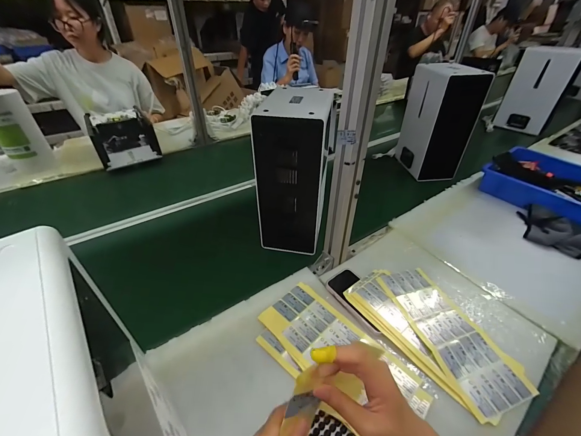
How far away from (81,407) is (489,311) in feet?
2.18

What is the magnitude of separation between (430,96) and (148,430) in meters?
1.03

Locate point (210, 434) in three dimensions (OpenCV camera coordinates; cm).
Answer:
(-11.8, 31.9, 39.7)

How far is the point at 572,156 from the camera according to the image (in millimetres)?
1045

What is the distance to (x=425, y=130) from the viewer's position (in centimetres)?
90.1

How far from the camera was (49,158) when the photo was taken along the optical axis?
1.05m

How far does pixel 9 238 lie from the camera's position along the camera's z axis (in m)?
0.20

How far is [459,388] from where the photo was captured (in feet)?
1.43

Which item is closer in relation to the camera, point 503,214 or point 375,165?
point 503,214

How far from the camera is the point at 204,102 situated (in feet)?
7.62

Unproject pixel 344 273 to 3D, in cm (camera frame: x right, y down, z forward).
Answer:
(12.2, 12.6, 60.7)

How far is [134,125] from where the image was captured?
3.772 feet

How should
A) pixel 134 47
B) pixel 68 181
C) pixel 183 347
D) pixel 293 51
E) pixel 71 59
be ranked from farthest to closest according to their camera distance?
pixel 134 47 → pixel 293 51 → pixel 71 59 → pixel 68 181 → pixel 183 347

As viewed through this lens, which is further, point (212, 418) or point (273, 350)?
point (273, 350)

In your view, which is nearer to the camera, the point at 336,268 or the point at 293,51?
the point at 336,268

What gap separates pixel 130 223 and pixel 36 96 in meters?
1.07

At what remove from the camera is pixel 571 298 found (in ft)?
2.03

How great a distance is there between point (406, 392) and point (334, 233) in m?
0.30

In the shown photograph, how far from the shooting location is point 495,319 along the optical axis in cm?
53.4

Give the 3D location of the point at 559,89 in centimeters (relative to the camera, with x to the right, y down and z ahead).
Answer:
(116.7, -55.8, 116.8)

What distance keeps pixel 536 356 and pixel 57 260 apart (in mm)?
707

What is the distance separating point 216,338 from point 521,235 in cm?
86.5

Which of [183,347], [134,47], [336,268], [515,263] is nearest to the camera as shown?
[183,347]
